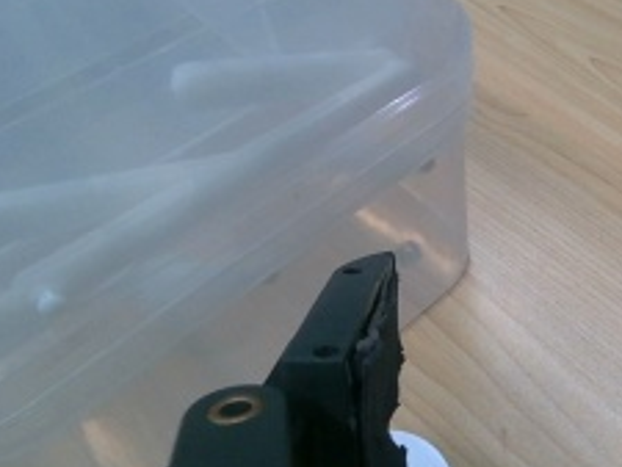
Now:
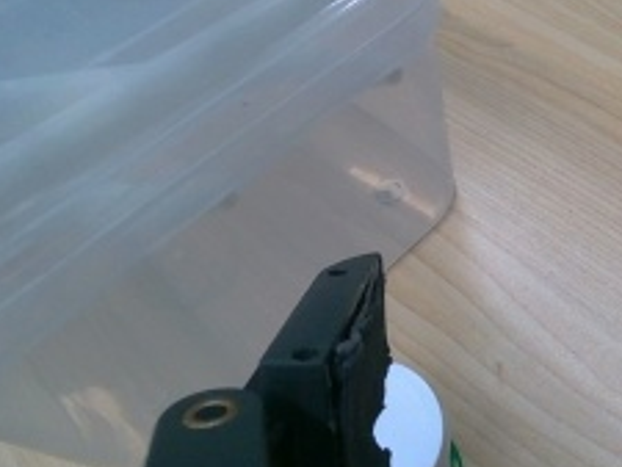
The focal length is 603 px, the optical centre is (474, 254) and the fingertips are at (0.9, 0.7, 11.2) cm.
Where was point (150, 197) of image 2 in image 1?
[207, 278]
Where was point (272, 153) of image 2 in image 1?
[316, 235]
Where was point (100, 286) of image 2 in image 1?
[155, 358]
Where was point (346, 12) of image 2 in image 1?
[395, 114]
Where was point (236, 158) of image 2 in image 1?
[285, 242]
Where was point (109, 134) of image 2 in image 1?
[179, 222]
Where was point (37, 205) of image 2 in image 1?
[110, 288]
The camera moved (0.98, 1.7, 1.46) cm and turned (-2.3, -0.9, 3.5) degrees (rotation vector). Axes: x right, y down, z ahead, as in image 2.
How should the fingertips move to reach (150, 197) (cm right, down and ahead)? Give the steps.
Same point in image 1: (207, 278)
Lens distortion: small
With the camera's turn undone = (207, 278) rotated by (2.3, 0.9, -3.5) degrees = (220, 270)
Shift in y = 270 - 197 = 73 px
Pixels from centre = 270 - 254 = 16 px
Depth = (focal length · move down - pixels from centre · move ahead) / shift = (603 · 1.7 - 16 · 1.46) / 73 = (1025.1 - 23.36) / 73 = 1001.74 / 73 = 13.7 cm
Right of the camera = (x - centre x) · depth / focal length = (150 - 474) · 13.7 / 603 = -7.4 cm
Down from the camera = (y - centre y) · depth / focal length = (197 - 254) · 13.7 / 603 = -1.3 cm
Offset = (right, down, depth) - fingertips = (-7.4, -1.3, 13.7) - (0.9, 0.7, 11.2) = (-8.3, -2.0, 2.5) cm
Is that point where the fingertips would close? no
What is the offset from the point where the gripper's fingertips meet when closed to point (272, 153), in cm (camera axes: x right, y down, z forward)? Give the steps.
Same point in image 1: (316, 235)
Lens distortion: small
With the camera's turn undone = (316, 235) rotated by (2.3, 0.9, -3.5) degrees = (324, 220)
Shift in y = 220 - 153 = 67 px
Pixels from centre = 220 - 254 = -34 px
Depth = (focal length · move down - pixels from centre · move ahead) / shift = (603 · 1.7 - (-34) · 1.46) / 67 = (1025.1 - (-49.64)) / 67 = 1074.74 / 67 = 16.0 cm
Right of the camera = (x - centre x) · depth / focal length = (272 - 474) · 16.0 / 603 = -5.4 cm
Down from the camera = (y - centre y) · depth / focal length = (153 - 254) · 16.0 / 603 = -2.7 cm
Offset = (right, down, depth) - fingertips = (-5.4, -2.7, 16.0) - (0.9, 0.7, 11.2) = (-6.3, -3.4, 4.8) cm
Is that point where the fingertips would close? no
